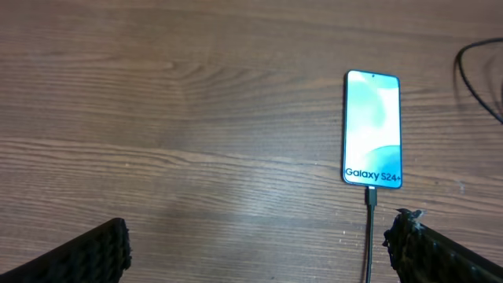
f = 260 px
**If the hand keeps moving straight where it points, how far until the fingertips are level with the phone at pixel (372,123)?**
0.242 meters.

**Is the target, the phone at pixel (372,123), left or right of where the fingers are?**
Right.

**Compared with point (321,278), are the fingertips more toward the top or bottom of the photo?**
Top.

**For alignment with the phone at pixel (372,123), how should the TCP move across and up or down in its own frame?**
Right: 0.159 meters; down: 0.053 meters.

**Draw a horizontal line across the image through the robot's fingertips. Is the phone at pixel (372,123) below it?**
No.

